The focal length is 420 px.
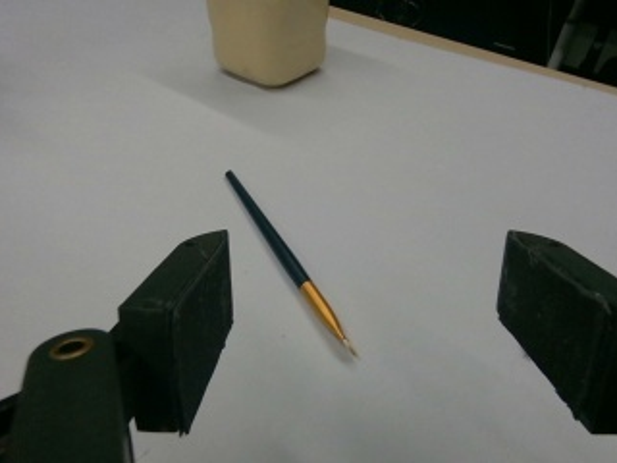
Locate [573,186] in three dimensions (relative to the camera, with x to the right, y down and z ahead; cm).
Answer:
(17.5, -3.0, 26.6)

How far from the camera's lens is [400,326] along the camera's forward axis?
187mm

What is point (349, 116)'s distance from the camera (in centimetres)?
33.1

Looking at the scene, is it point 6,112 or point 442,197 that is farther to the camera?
point 6,112

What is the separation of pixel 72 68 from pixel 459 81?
0.36 m

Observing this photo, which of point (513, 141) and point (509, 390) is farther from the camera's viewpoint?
point (513, 141)

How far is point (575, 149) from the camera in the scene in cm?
30.0

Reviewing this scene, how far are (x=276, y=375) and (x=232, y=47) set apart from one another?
11.25 inches

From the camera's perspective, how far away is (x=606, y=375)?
67 mm

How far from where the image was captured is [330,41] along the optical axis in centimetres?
45.8

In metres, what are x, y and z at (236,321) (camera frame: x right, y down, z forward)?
(-0.032, 0.040, 0.189)

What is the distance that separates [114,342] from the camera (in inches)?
2.72

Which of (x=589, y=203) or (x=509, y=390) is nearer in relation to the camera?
(x=509, y=390)

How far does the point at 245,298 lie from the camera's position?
199mm

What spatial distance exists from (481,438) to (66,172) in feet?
0.90

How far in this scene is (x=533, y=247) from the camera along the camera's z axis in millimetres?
87

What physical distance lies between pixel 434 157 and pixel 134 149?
20.8cm
